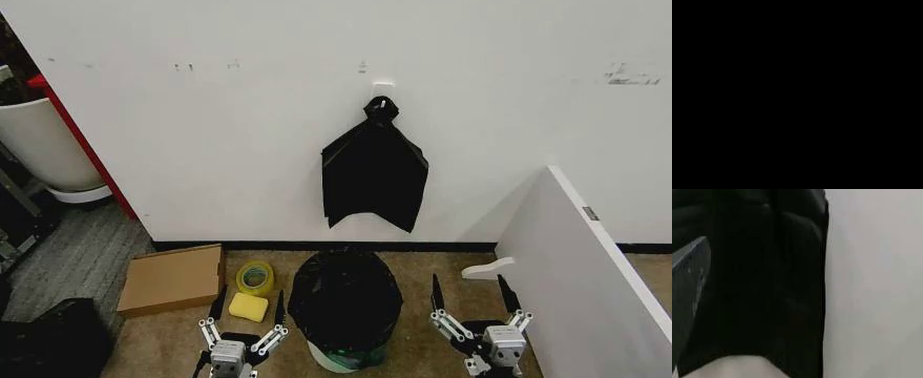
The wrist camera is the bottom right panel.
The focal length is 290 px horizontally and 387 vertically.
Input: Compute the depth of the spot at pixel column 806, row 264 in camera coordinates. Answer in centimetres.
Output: 48.2 cm
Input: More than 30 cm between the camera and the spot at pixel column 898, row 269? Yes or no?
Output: yes
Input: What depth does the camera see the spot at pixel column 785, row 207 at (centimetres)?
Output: 48.5 cm
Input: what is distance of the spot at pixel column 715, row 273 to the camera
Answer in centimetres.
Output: 54.0 cm
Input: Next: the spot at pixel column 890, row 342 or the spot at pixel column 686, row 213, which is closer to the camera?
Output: the spot at pixel column 686, row 213
